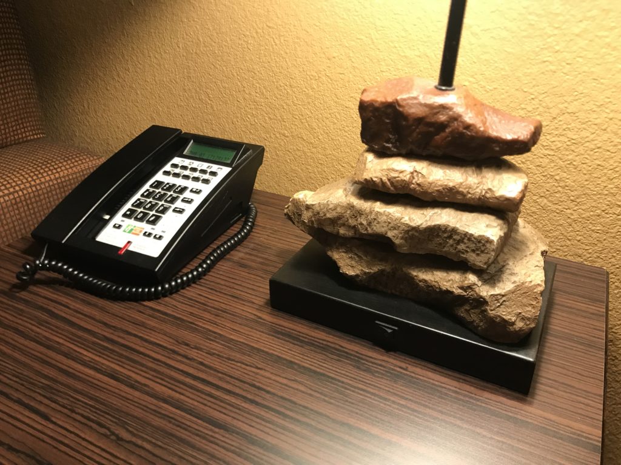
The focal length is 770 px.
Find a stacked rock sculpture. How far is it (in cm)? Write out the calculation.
Location: (436, 207)
Edge pixels: (361, 95), (523, 335)
Size in pixels = sqrt((523 - 361)^2 + (335 - 95)^2) = 290 px
True size: about 24.9 cm
Depth = focal length * true size / size in pixels = 770 * 24.9 / 290 = 66.1 cm
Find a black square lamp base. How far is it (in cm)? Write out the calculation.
Location: (401, 321)
Edge pixels: (269, 280), (535, 364)
Size in pixels = sqrt((535 - 269)^2 + (364 - 280)^2) = 279 px
True size: about 25.4 cm
Depth = focal length * true size / size in pixels = 770 * 25.4 / 279 = 70.1 cm
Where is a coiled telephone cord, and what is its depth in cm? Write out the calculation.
Location: (139, 291)
Edge pixels: (20, 280), (245, 239)
Size in pixels = sqrt((245 - 20)^2 + (280 - 239)^2) = 229 px
True size: about 23.9 cm
Depth = focal length * true size / size in pixels = 770 * 23.9 / 229 = 80.4 cm
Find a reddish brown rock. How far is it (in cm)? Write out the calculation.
Location: (440, 123)
Edge pixels: (358, 109), (538, 137)
Size in pixels = sqrt((538 - 358)^2 + (137 - 109)^2) = 182 px
True size: about 15.2 cm
Depth = focal length * true size / size in pixels = 770 * 15.2 / 182 = 64.3 cm
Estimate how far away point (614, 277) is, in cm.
84.6
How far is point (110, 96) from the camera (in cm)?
111.2
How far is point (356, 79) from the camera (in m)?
0.882
